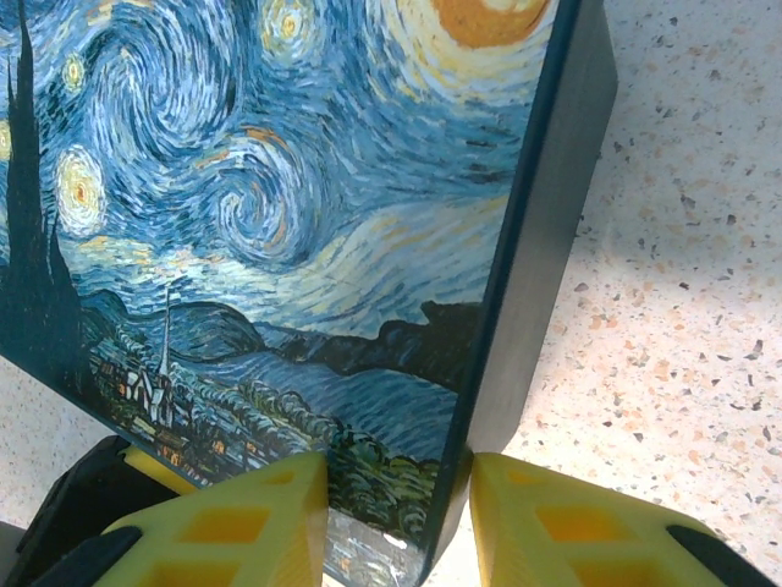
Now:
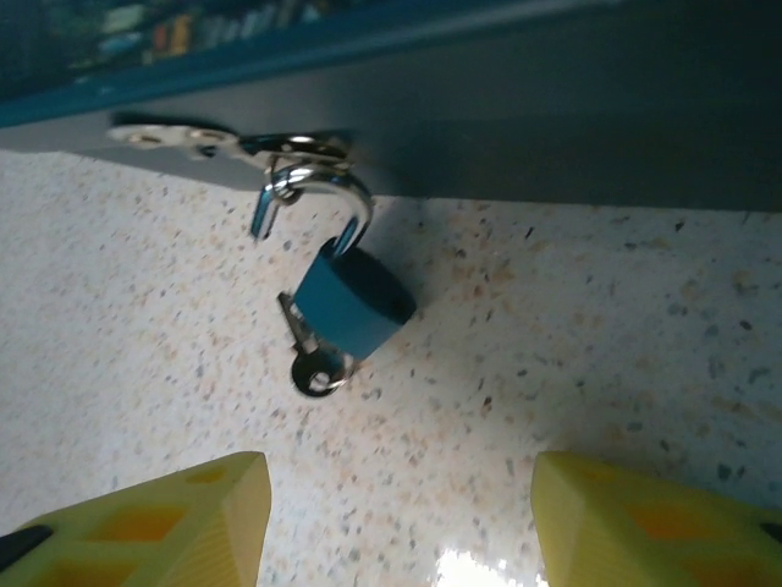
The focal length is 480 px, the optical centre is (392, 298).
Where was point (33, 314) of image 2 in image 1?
hidden
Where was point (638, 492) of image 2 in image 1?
on the gripper
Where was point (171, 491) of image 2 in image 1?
on the gripper
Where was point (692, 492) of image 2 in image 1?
on the gripper
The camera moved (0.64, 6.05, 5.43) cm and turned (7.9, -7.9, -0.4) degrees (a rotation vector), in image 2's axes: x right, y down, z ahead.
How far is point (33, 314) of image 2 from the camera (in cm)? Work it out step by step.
In image 1: hidden, so can't triangulate
Depth ≈ 27.5 cm
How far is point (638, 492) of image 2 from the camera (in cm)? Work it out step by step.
In image 1: it moves with the camera, so can't triangulate
Depth ≈ 7.2 cm
